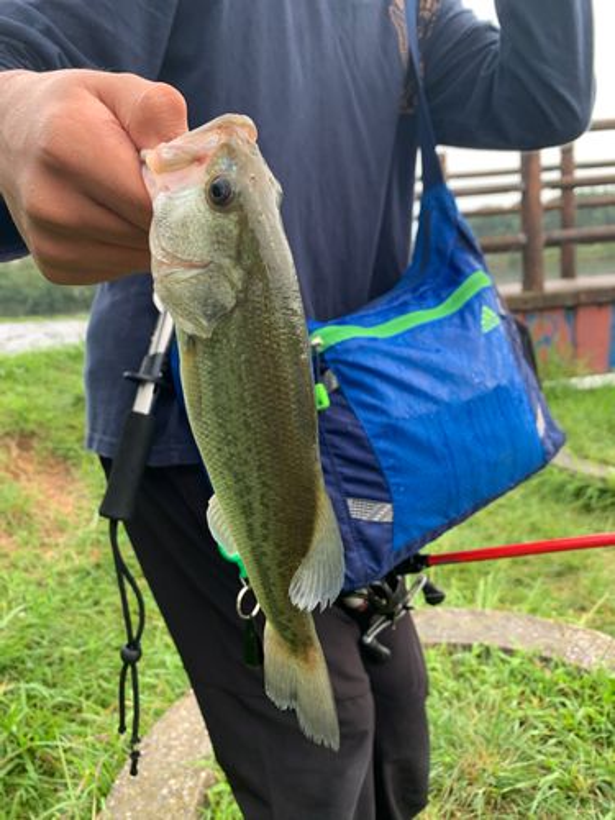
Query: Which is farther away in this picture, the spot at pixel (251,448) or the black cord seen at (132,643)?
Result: Looks like the black cord seen at (132,643).
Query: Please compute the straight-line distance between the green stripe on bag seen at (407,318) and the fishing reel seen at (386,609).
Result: I get 29.5 centimeters.
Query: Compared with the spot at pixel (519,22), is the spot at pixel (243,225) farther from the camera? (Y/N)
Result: N
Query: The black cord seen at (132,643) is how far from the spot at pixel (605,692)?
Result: I'd say 74.0 centimeters.
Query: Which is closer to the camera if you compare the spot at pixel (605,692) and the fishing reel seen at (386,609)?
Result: The fishing reel seen at (386,609) sits closer.
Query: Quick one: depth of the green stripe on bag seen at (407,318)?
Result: Around 86.0 centimeters.
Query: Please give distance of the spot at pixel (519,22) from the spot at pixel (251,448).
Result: About 55.9 centimeters.
